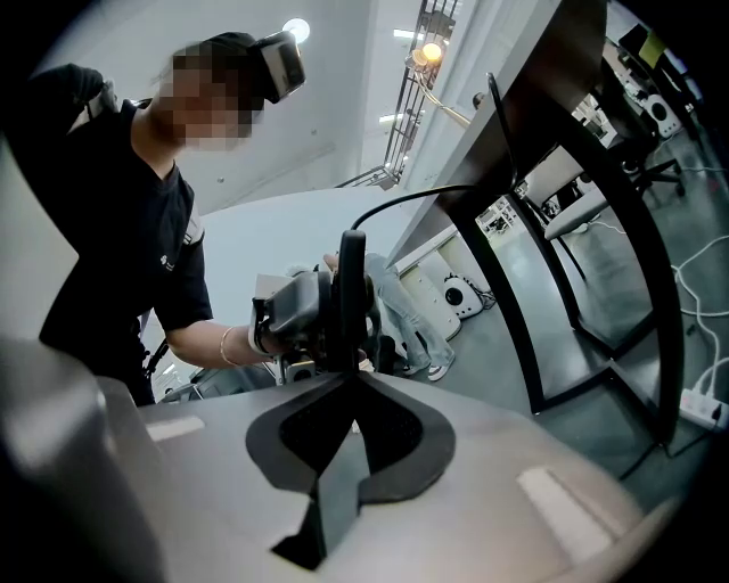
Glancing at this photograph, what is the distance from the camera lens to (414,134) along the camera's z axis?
3200 millimetres

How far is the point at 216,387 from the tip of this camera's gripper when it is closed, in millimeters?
1576

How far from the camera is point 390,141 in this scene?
371.3 cm

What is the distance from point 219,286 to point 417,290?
7.646ft

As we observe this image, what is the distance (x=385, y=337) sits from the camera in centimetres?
120.4

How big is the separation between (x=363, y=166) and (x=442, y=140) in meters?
4.462

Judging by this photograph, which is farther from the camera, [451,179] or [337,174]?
[337,174]

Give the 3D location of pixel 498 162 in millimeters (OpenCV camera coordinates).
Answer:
(228, -207, 200)

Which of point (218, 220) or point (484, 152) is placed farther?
point (218, 220)

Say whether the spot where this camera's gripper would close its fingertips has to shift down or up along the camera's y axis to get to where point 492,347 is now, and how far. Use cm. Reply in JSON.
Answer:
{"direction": "down", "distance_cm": 33.0}

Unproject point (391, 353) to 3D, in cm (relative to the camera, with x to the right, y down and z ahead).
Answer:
(22.3, 47.2, 117.8)

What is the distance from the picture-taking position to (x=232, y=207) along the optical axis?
2111mm

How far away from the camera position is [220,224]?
6.649ft

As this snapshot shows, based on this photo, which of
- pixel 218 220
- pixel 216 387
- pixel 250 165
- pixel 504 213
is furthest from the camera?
pixel 504 213

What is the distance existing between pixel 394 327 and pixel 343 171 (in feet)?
23.451

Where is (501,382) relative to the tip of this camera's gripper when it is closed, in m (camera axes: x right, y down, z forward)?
(0.694, 0.406, 0.528)

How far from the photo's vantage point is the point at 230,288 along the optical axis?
6.101ft

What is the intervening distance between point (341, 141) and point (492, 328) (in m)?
6.809

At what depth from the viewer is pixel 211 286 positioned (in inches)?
72.21

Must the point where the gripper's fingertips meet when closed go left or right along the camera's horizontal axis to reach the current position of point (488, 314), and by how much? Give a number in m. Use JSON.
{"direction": "right", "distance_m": 1.109}

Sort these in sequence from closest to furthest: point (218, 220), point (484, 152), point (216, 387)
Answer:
point (484, 152) < point (216, 387) < point (218, 220)

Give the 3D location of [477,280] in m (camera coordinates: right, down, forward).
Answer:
(1.205, -0.072, 1.565)

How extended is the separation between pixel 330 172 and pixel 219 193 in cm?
427.0

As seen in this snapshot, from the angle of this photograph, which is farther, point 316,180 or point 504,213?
point 316,180

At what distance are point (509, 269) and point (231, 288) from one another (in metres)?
3.530

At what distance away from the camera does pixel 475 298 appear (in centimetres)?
141.5

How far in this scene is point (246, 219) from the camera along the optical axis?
2.087 meters
